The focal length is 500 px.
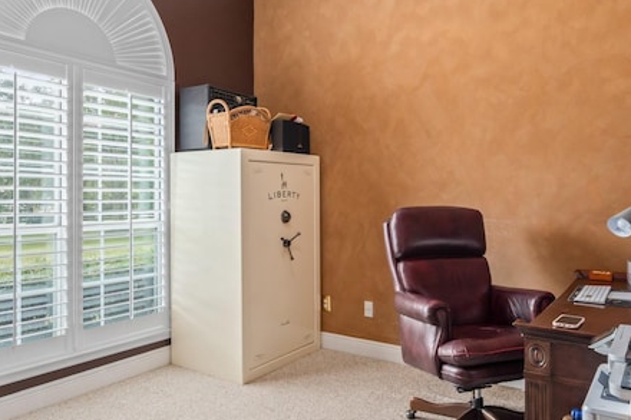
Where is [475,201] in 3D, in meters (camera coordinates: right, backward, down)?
(1.04, -3.25, -0.06)

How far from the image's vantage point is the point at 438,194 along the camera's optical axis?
3.39 metres

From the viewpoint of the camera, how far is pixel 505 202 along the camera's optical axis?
3.14 metres

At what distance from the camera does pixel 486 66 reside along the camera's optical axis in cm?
315

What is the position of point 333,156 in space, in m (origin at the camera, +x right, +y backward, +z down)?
(0.14, -3.84, -0.41)

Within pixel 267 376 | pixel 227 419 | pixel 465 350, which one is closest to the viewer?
pixel 465 350

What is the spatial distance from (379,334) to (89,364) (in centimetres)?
194

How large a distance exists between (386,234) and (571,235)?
3.57 feet

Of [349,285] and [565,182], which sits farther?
[349,285]

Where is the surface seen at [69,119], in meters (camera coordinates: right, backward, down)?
(-1.44, -2.88, -0.53)

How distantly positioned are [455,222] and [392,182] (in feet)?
2.44

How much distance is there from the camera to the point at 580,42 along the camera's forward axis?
112 inches

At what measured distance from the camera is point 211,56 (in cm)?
379

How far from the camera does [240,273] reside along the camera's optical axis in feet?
10.4

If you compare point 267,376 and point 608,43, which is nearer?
point 608,43

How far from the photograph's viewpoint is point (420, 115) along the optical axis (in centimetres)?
344

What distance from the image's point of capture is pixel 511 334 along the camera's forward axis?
241cm

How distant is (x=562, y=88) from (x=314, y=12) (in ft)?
6.36

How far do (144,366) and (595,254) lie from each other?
2.90 meters

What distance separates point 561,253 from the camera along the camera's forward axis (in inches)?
116

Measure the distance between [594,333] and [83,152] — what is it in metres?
2.74

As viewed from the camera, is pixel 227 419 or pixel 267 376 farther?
pixel 267 376

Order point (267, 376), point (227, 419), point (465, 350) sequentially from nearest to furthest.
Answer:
point (465, 350), point (227, 419), point (267, 376)
